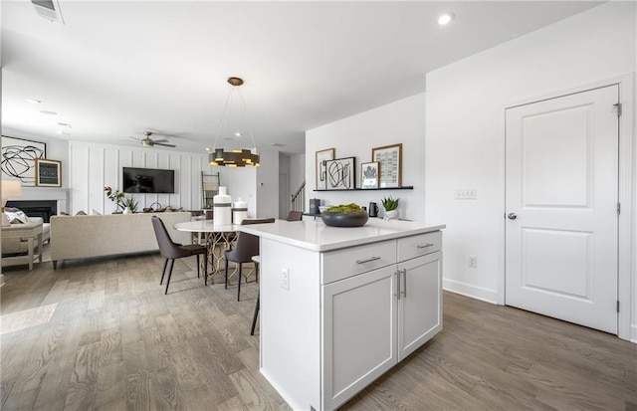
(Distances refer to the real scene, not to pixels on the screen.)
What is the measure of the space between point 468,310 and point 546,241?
0.93 meters

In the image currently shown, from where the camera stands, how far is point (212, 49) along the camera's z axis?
8.37ft

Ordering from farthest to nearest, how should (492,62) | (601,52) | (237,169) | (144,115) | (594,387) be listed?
(237,169) > (144,115) > (492,62) > (601,52) > (594,387)

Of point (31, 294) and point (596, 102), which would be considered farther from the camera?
point (31, 294)

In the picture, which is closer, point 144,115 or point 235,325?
point 235,325

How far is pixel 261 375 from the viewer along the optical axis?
1548mm

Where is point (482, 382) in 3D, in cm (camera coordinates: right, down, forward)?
(95, 102, 148)

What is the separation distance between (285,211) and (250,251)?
6.49 meters

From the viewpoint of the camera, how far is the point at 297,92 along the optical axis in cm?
364

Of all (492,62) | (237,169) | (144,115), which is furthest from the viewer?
(237,169)

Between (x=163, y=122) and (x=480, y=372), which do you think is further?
(x=163, y=122)

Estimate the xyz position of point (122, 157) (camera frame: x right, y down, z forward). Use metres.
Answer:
(-5.81, -1.42, 7.59)

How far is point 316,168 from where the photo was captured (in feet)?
18.0

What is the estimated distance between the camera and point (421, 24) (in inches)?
86.9

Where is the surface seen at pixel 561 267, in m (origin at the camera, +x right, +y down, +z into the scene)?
(2.10, 0.53, 2.20)

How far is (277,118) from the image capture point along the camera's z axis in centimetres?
489

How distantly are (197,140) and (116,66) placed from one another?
4046mm

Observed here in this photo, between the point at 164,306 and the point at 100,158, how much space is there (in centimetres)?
702

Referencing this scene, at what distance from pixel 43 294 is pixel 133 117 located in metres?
3.29

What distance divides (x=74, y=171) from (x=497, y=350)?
31.5ft

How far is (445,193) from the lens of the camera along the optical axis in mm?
2957

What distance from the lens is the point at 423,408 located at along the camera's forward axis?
1299 mm

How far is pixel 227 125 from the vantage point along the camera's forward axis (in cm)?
536
